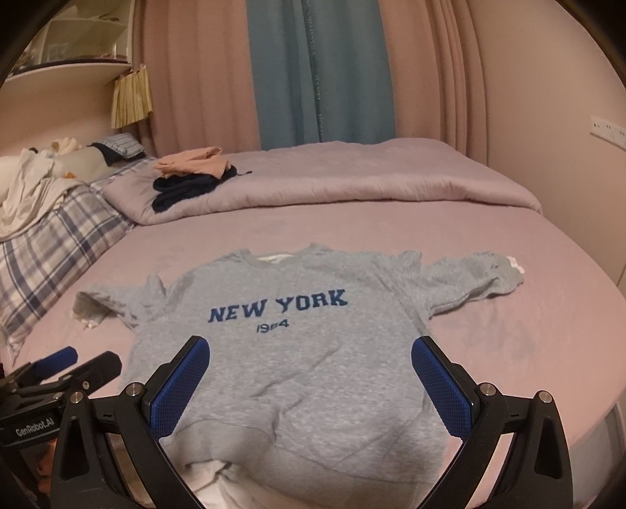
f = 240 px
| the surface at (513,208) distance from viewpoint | 589 millimetres |
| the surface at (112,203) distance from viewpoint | 726 millimetres |
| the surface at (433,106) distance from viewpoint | 1093 millimetres |
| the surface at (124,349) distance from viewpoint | 303 millimetres |
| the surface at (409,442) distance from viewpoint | 174 millimetres |
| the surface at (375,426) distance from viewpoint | 191 millimetres |
